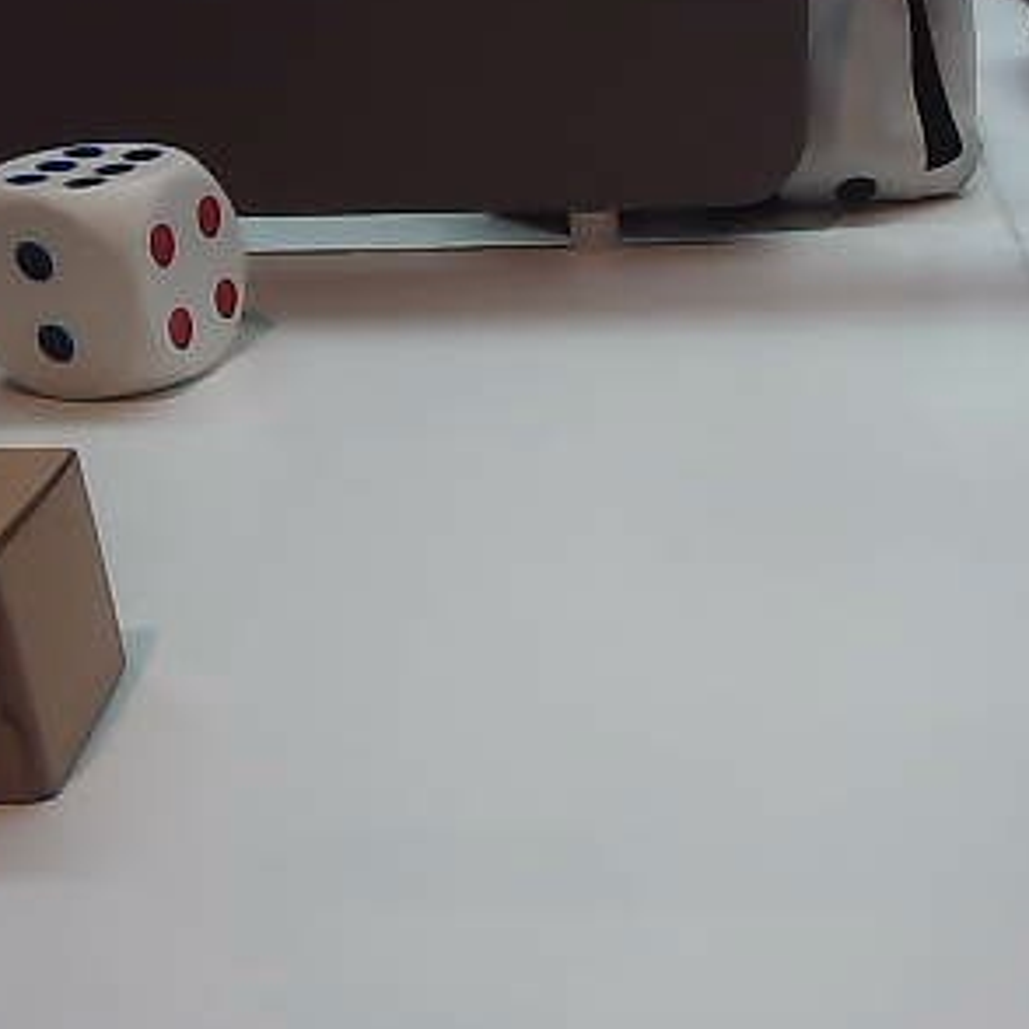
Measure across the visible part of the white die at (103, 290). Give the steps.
True size ≈ 10.2 cm
Edges: (103, 145), (103, 397)
Size in pixels = 397 - 145 = 252 px
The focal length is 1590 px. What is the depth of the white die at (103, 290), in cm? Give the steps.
Depth = focal length · true size / size in pixels = 1590 · 10.2 / 252 = 64.4 cm
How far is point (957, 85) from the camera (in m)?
0.79
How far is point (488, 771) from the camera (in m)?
0.39
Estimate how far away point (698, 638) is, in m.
0.45
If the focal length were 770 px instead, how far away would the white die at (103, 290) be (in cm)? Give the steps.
Depth = focal length · true size / size in pixels = 770 · 10.2 / 252 = 31.2 cm
